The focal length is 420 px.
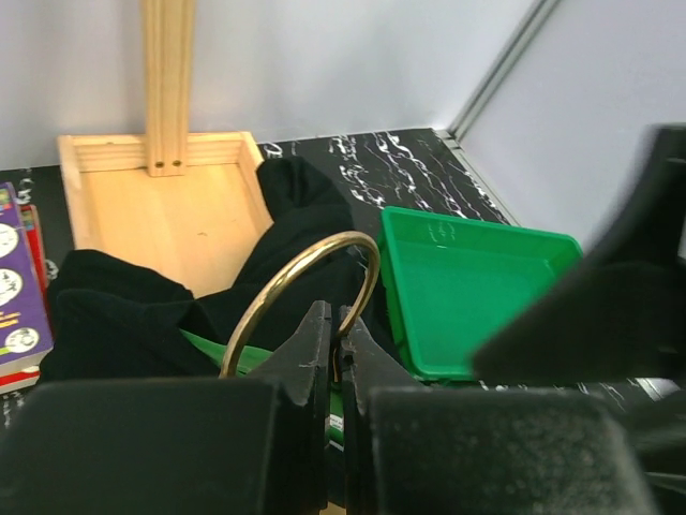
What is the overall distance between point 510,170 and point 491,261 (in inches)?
10.45

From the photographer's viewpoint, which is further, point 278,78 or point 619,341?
point 278,78

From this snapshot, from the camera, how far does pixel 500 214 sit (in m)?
0.793

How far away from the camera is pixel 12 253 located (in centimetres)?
40.3

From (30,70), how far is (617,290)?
539 millimetres

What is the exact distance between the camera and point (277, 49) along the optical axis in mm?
544

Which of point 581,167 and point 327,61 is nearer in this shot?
point 327,61

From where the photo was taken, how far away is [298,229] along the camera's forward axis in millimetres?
505

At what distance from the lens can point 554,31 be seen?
2.375 feet

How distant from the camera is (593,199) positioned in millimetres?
743

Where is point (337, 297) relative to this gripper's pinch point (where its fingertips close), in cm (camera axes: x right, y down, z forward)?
(-0.7, 2.3, 33.5)

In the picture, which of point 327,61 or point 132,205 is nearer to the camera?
point 132,205

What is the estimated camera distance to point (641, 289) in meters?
0.153

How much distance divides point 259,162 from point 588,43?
22.91 inches

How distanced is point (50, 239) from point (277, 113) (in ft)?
1.148

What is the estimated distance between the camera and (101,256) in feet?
1.365

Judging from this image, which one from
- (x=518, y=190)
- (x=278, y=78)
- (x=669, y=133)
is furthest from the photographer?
(x=518, y=190)

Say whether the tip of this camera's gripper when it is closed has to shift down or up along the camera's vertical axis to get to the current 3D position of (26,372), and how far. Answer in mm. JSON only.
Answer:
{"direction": "down", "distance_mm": 80}

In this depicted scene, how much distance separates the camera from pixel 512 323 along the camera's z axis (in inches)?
6.60

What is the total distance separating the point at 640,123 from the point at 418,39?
0.378 meters

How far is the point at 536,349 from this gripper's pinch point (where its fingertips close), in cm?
8.2

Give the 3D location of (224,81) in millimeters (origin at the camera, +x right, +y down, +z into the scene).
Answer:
(-157, -235, 542)

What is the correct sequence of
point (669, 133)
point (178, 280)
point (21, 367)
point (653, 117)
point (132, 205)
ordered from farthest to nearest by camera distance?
point (653, 117)
point (132, 205)
point (178, 280)
point (21, 367)
point (669, 133)

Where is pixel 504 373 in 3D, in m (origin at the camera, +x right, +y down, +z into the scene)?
(0.066, 0.046, 0.171)

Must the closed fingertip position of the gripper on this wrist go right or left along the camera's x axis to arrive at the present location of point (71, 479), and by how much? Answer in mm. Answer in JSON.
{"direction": "left", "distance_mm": 17}

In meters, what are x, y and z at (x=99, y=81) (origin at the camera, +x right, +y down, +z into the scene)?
(-0.274, -0.201, 0.461)

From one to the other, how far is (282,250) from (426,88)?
481 mm
